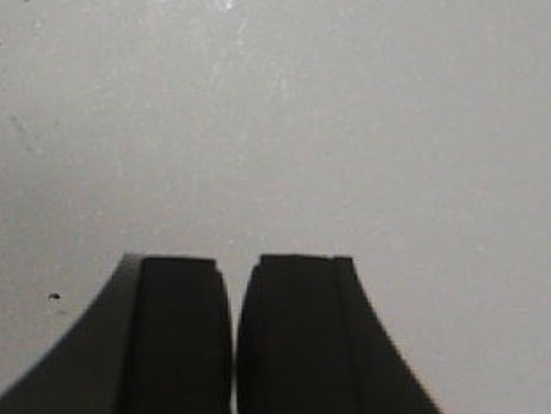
**Question:** Compute the depth of the point at (391, 82) in camera coordinates.
Options: 4.7 inches | 10.3 inches
**Answer:** 10.3 inches

**Question:** Say which is more distant from the camera: the point at (338, 313) or the point at (27, 237).
Options: the point at (27, 237) | the point at (338, 313)
**Answer:** the point at (27, 237)

**Question:** How far does the point at (338, 313) sit from the point at (27, 237)?
Options: 6.8 inches | 3.3 inches
**Answer:** 6.8 inches

**Question:** Tell me the distance from the viewpoint to the point at (148, 207).
Options: 10.1 inches | 2.9 inches | 18.9 inches | 5.4 inches
**Answer:** 10.1 inches

**Question:** i need the depth for the point at (224, 155)
Options: 10.2 inches | 3.0 inches | 5.5 inches
**Answer:** 10.2 inches

**Question:** Tell me the distance from the viewpoint to the point at (148, 116).
Options: 20.0 inches | 10.3 inches | 2.7 inches | 5.3 inches
**Answer:** 10.3 inches

